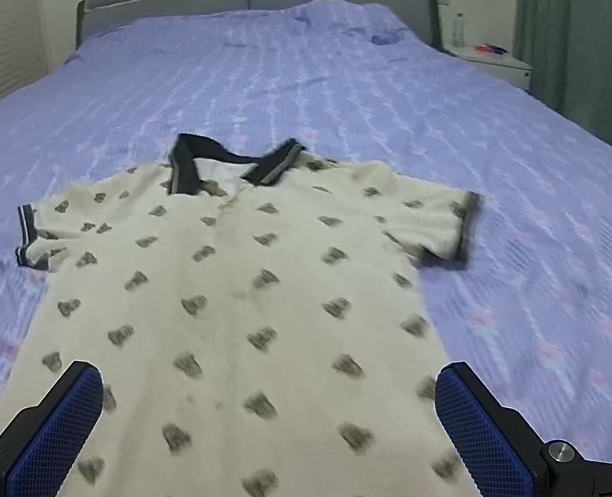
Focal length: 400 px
Please report how much more distance separates the camera from the spot at (191, 260) than from the spot at (424, 445). (in cm)
About 12.0 cm
Please tell me the depth of the purple bedspread seen at (557, 219) as seen from the camera. (in cm)
About 42.4 cm
Estimate the camera's range to the spot at (286, 154). (in cm)
About 48.5 cm
